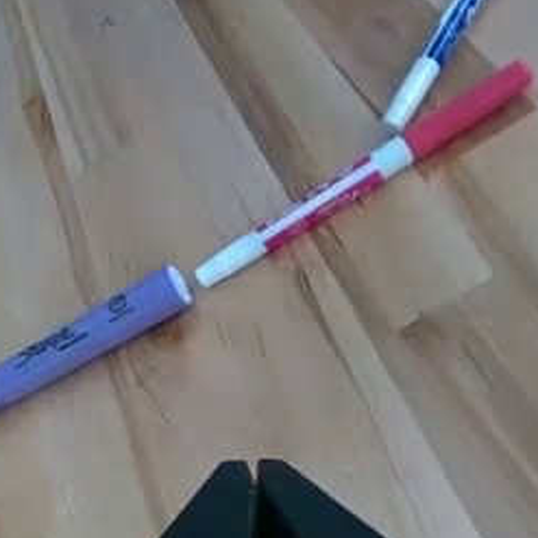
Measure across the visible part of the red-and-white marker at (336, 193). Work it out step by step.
Real size: about 13.8 cm
Endpoints: (199, 282), (530, 68)
Apparent size = sqrt((530 - 199)^2 + (282 - 68)^2) = 394 px
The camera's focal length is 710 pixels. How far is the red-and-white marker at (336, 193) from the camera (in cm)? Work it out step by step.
Depth = focal length * real size / apparent size = 710 * 13.8 / 394 = 24.9 cm
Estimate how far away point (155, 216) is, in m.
0.311
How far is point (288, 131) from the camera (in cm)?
29.4
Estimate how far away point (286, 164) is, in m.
0.287
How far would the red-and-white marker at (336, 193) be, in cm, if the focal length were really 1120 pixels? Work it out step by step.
Depth = focal length * real size / apparent size = 1120 * 13.8 / 394 = 39.2 cm
